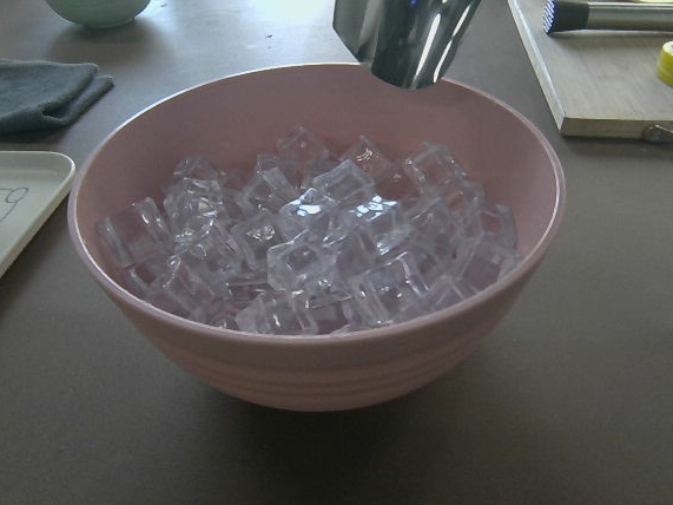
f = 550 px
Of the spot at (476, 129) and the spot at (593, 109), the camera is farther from the spot at (593, 109).
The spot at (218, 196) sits 25.9 cm from the camera.
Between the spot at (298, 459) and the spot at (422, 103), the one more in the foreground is the spot at (298, 459).
